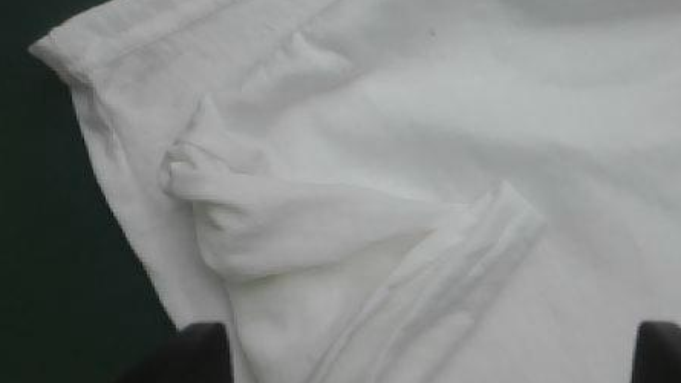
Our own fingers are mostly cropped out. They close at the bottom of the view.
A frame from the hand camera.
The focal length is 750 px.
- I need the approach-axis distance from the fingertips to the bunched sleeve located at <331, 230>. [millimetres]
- About 144 mm.
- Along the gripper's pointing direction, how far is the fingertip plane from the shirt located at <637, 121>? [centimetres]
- About 18.4 cm.
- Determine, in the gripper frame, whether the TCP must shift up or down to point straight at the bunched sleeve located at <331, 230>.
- Down.
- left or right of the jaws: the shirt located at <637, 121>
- Right.
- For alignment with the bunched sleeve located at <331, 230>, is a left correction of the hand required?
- Yes.
